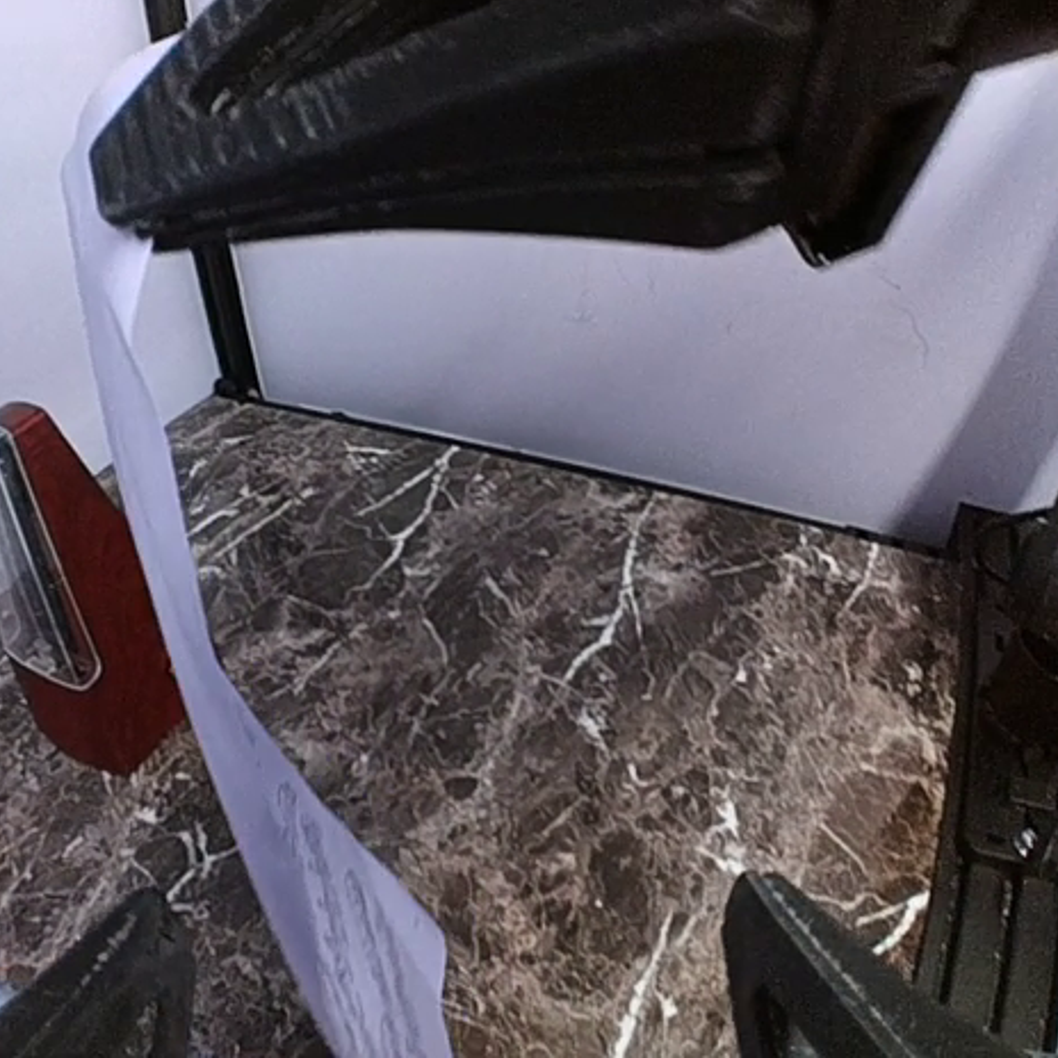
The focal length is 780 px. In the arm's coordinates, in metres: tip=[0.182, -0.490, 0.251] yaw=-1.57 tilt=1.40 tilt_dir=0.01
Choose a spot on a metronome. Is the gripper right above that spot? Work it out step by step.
Metronome: at (60, 557)
Spot straight below the gripper: below the image
Error right in the image ~ -0.201 m
Error up in the image ~ 0.234 m
Image right, in the arm's axes = (cos(yaw), sin(yaw)) = (cos(-1.57), sin(-1.57)) = (0.001, -1.000)
Image up, in the arm's axes = (-sin(yaw), cos(yaw)) = (1.000, 0.001)
Move = error right * image right + error up * image up = -0.201 * (0.001, -1.000) + 0.234 * (1.000, 0.001) = (0.234, 0.201) m
New position = tip + move = (0.182, -0.490) + (0.234, 0.201) = (0.416, -0.289) m
Length of the move = sqrt(0.234**2 + 0.201**2) = 0.308 m
Lined up (within 0.02 m)? 0.308 >= 0.02, so no
